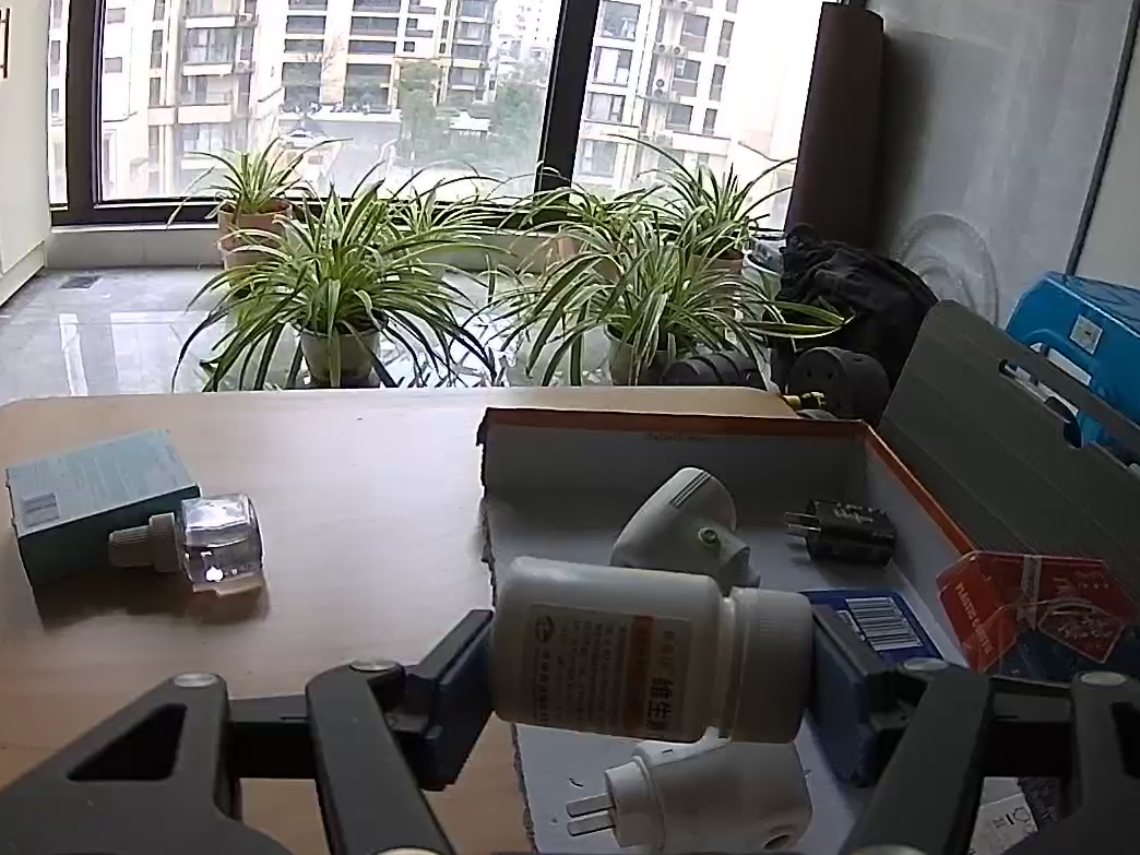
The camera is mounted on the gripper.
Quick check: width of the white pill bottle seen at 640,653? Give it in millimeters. About 28mm, judging by the image.
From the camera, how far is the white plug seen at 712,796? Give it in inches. Maybe 9.3in.
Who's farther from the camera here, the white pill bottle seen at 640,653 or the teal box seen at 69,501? Farther: the teal box
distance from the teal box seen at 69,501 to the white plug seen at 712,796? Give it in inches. 12.4in or so.
